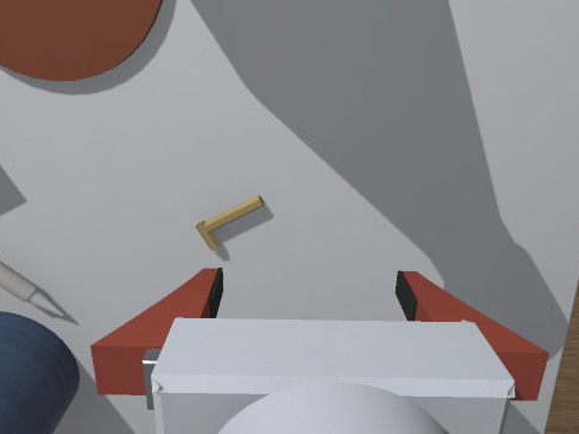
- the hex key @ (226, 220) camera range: 21.9 centimetres
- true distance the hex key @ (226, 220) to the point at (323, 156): 5.6 centimetres
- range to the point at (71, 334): 25.4 centimetres
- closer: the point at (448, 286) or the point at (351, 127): the point at (351, 127)
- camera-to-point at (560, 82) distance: 19.8 centimetres
